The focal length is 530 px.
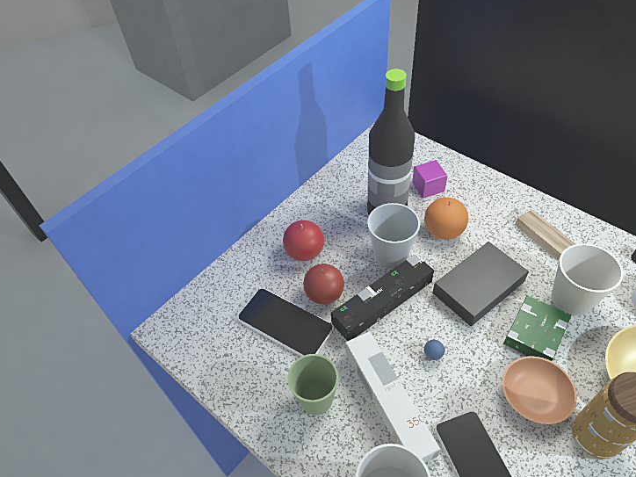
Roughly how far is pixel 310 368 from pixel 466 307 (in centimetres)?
26.9

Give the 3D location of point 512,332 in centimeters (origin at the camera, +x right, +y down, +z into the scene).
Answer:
(30.0, 14.5, 81.8)

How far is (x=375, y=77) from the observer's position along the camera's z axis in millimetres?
1092

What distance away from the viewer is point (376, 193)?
3.104 feet

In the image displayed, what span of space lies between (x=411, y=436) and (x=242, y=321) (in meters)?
0.327

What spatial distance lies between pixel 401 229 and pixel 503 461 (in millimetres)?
404

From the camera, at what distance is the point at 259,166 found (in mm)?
935

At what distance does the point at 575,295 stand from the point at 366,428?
37.5cm

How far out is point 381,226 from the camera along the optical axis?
93.9 cm

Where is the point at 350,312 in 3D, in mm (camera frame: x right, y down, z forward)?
(51, 118, 844)

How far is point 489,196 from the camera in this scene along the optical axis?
1029 mm

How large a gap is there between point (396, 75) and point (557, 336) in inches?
18.23

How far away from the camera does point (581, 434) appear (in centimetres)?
71.3

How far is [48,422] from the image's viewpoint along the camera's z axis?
1.712 meters

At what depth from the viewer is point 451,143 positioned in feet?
4.238

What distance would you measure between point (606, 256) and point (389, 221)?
0.344 metres

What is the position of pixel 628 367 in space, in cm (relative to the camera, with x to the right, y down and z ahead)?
(46.5, 19.3, 79.5)

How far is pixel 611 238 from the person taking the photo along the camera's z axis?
0.950 metres
